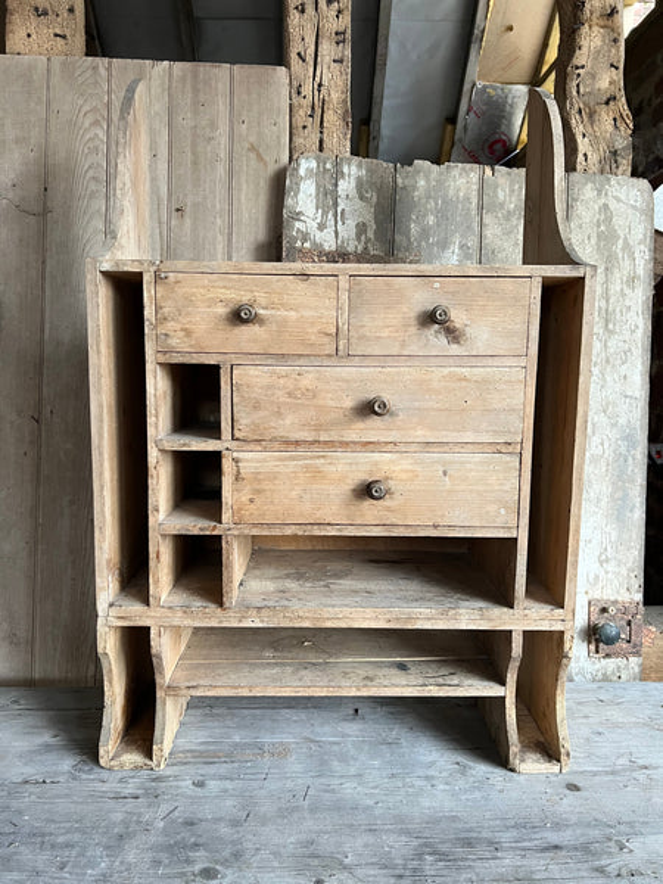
In real life, the white painted plank near <613, 400> is about 71.0cm long.
The rusty metal plate near <622, 622> is approximately 7.9cm in width.
The real-world width of the weathered pine cabinet near <342, 476> is close to 62.8cm.
Of the rusty metal plate near <622, 622> and the weathered pine cabinet near <342, 476>, the shallower in depth is the weathered pine cabinet.
